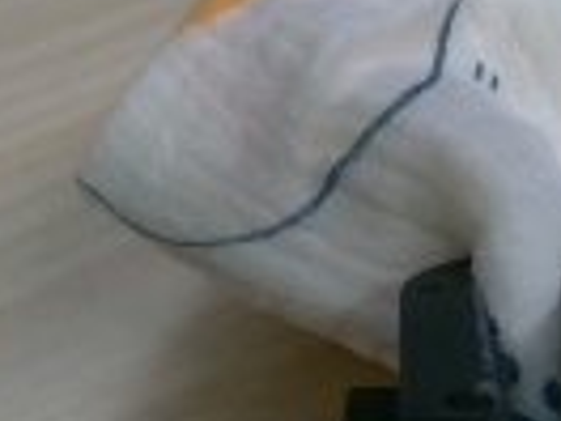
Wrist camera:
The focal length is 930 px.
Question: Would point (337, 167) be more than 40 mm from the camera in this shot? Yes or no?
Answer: Yes.

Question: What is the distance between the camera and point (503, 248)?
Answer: Roughly 92 mm.

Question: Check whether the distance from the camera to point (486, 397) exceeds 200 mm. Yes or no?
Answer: No.

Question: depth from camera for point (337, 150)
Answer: Maybe 95 mm.

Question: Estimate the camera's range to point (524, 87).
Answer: Roughly 104 mm.

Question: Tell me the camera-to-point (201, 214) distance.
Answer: Its depth is about 96 mm.

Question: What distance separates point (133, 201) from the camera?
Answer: That's 98 mm.

